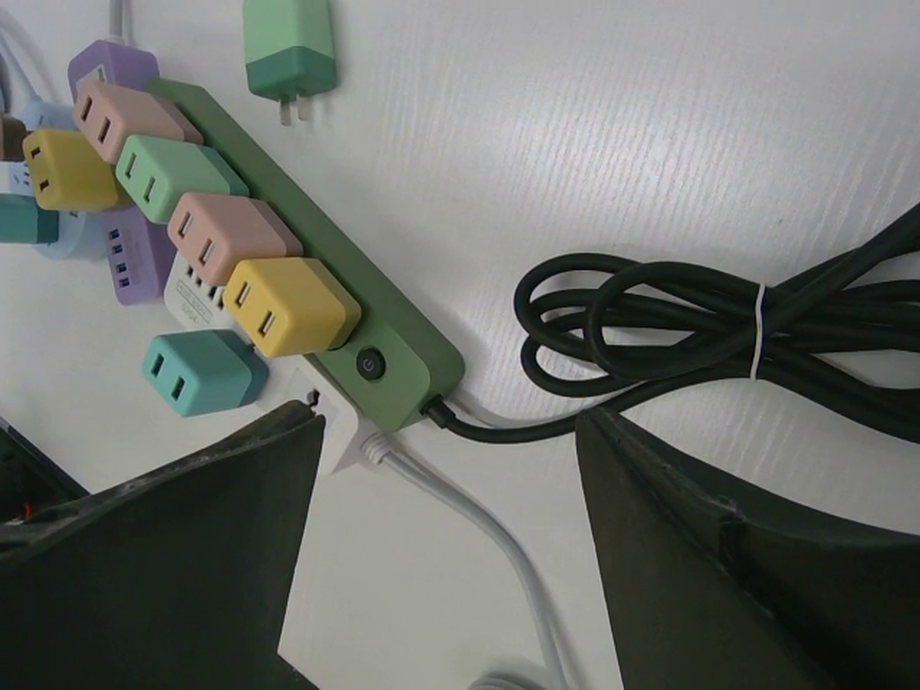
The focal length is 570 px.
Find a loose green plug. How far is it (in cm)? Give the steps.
Pixel: (288, 43)
Edge pixels: (247, 64), (334, 59)
Size in the image = sqrt((334 - 247)^2 + (64 - 59)^2) = 87 px
True size ≈ 4.4 cm
Distance from the camera = focal length * true size / size in the image = 570 * 4.4 / 87 = 28.8 cm
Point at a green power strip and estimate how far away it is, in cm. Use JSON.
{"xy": [388, 324], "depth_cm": 25.9}
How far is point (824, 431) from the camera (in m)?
0.203
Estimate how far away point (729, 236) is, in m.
0.209
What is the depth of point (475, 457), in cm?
28.0
